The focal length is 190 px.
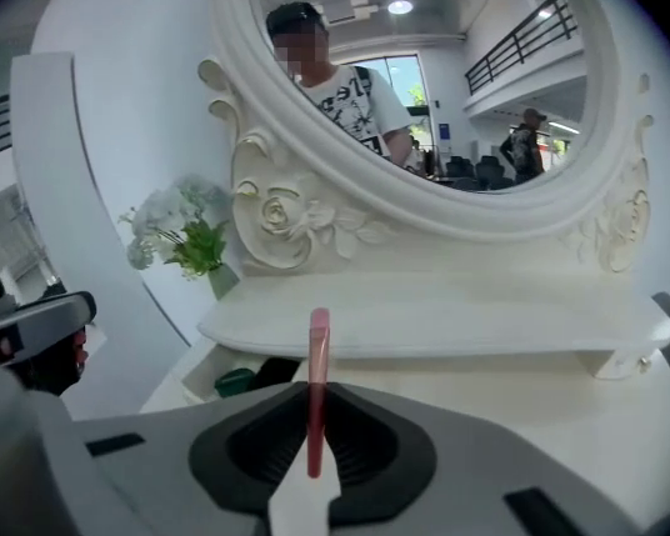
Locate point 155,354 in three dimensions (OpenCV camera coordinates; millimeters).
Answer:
(-735, 341, 527)

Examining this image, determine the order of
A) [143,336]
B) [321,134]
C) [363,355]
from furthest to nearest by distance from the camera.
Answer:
[143,336]
[321,134]
[363,355]

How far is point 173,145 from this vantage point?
0.255 m

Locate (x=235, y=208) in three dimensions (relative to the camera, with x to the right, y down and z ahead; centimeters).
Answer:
(-13.8, -8.8, 24.1)

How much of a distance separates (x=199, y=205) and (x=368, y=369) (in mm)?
309

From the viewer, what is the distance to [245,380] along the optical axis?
20.2cm

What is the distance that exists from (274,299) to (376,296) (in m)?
0.132

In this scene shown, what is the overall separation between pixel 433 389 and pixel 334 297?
0.530 ft

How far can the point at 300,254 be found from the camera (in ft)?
0.847

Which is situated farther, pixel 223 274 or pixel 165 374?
pixel 165 374

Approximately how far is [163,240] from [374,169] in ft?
0.805

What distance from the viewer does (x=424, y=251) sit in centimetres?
22.3

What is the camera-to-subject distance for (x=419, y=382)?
7.66 inches

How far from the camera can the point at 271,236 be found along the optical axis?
0.851 ft

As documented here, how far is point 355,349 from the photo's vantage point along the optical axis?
0.153 m

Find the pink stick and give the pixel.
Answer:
[318,377]

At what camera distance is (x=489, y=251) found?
199 millimetres

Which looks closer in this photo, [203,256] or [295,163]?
[295,163]
